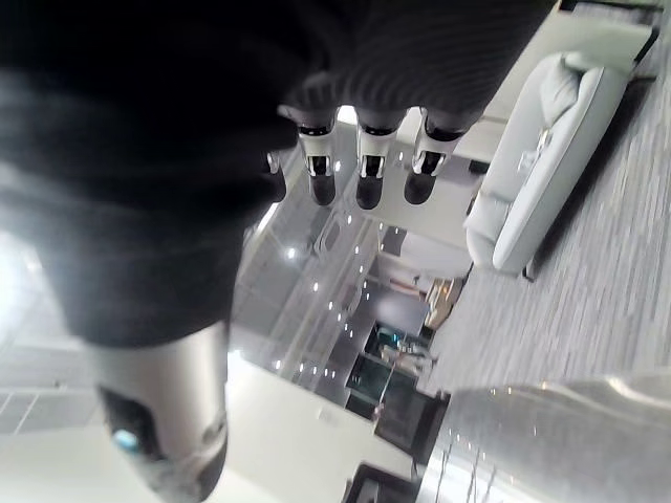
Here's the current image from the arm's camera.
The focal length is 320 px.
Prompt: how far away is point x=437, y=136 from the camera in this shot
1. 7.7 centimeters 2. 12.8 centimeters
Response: 2.

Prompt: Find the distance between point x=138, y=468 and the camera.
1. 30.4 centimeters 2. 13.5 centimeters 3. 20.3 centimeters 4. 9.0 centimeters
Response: 4.

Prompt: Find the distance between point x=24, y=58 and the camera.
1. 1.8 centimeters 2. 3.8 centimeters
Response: 2.

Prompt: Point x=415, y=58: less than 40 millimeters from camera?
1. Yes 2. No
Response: 2.

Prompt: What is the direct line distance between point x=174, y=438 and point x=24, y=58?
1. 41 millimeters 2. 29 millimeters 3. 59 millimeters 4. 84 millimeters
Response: 4.

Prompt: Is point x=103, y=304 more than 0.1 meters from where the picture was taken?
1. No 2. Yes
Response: 1.

